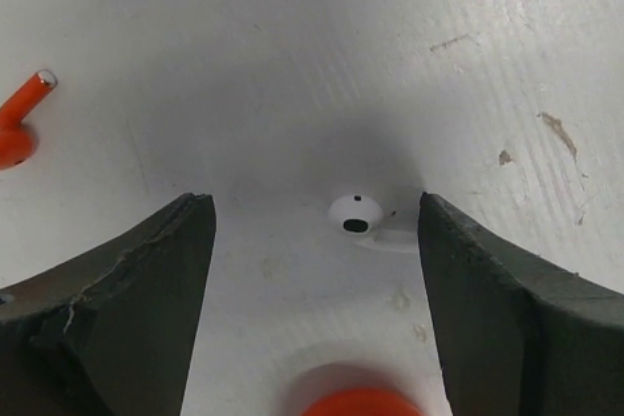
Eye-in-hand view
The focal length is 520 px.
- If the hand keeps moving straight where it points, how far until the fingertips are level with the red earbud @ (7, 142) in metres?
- 0.011 m
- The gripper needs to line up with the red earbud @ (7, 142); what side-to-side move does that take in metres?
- 0.087 m to the left
